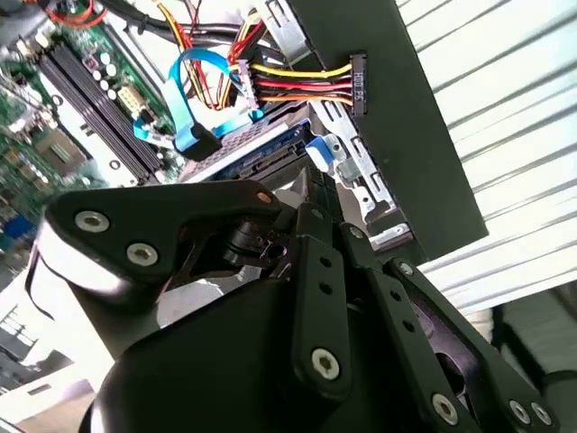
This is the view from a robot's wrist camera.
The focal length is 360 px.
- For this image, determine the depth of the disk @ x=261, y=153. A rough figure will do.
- About 20 centimeters.
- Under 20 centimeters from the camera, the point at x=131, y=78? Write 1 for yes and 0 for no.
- 0
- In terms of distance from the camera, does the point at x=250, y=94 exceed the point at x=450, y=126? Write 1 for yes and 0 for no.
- 0
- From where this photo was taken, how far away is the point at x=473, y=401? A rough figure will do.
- I'd estimate 9 centimeters.
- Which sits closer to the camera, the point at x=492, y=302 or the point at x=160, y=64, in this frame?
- It looks like the point at x=160, y=64 is nearer.
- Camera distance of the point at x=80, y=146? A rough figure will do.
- That's 35 centimeters.
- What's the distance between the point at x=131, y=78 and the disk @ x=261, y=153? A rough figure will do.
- I get 18 centimeters.
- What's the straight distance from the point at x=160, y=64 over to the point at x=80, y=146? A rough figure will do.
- About 12 centimeters.
